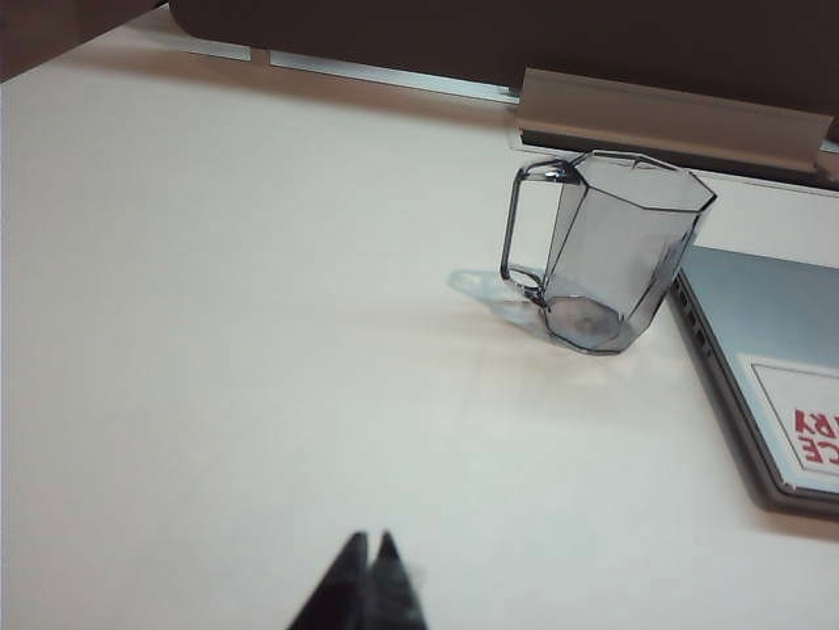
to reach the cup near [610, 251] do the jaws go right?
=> yes
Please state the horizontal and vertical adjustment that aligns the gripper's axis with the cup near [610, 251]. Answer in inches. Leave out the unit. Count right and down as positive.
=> 4.1, 1.8
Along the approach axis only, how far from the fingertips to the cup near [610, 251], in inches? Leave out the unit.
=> 9.2
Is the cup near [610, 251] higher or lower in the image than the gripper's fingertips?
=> higher
